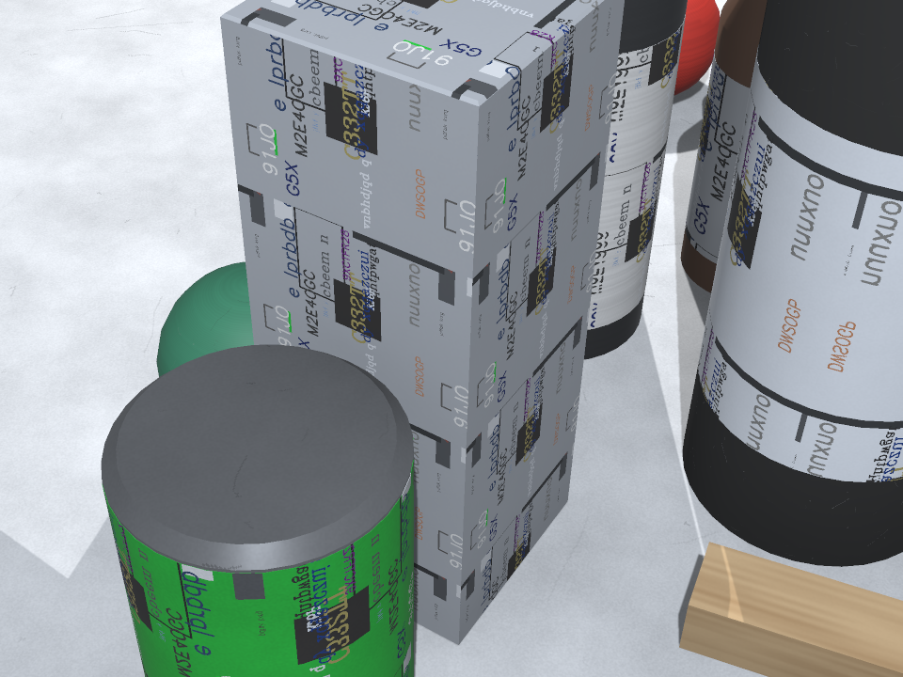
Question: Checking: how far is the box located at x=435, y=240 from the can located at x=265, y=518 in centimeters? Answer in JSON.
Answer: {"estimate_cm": 7.4}

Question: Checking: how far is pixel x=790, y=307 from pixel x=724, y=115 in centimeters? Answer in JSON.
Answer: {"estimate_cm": 13.3}

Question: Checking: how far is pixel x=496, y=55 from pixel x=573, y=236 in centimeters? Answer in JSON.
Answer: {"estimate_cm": 7.6}

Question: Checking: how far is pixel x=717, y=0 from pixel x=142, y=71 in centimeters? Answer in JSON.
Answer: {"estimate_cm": 30.6}

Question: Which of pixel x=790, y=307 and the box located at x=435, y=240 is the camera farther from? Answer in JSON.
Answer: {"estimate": "pixel x=790, y=307"}

